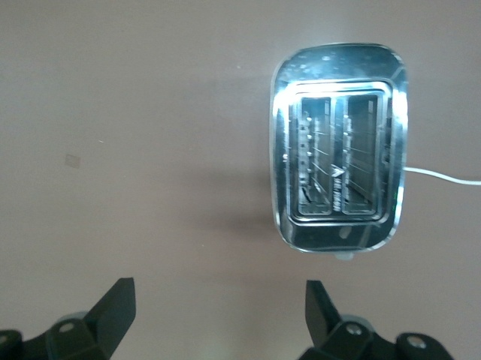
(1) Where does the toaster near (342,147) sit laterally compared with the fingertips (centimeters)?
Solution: It's 13.0 centimetres right.
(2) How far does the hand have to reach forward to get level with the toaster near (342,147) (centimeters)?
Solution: About 18.6 centimetres along the axis.
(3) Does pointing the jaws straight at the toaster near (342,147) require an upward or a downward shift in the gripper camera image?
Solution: Nudge it up.
